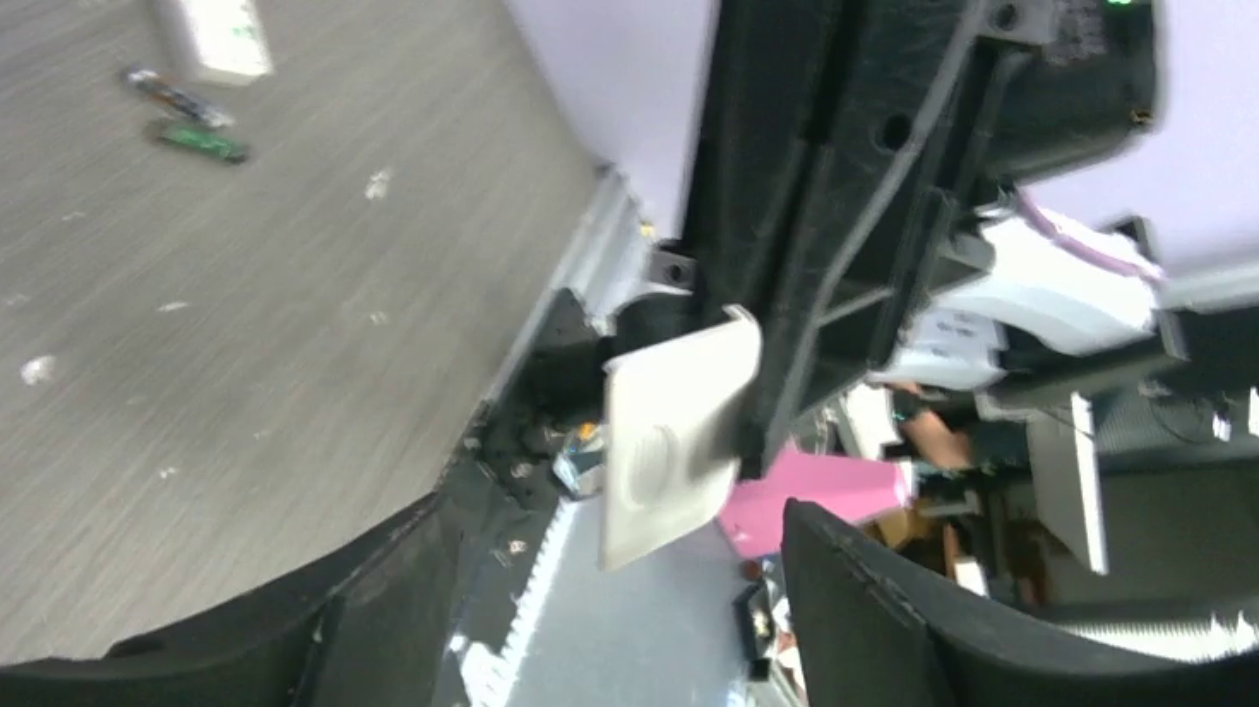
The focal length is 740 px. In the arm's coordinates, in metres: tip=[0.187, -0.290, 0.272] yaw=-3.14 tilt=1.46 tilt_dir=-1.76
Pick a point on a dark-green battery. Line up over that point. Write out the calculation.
Dark-green battery: pixel (184, 136)
Going straight down, the gripper lands at: (614, 503)
Gap right in the picture ~ -0.013 m
Gap up in the picture ~ 0.227 m
Picture right, in the arm's axes = (cos(yaw), sin(yaw)) = (cos(-3.14), sin(-3.14)) = (-1.000, -0.002)
Picture up, in the arm's axes = (-sin(yaw), cos(yaw)) = (0.002, -1.000)
Move = gap right * picture right + gap up * picture up = -0.013 * (-1.000, -0.002) + 0.227 * (0.002, -1.000) = (0.013, -0.227) m
Target = tip + move = (0.187, -0.290) + (0.013, -0.227) = (0.200, -0.517) m
Distance to move = sqrt(0.013**2 + (-0.227)**2) = 0.227 m
Already lined up (within 0.02 m)? 0.227 >= 0.02, so no
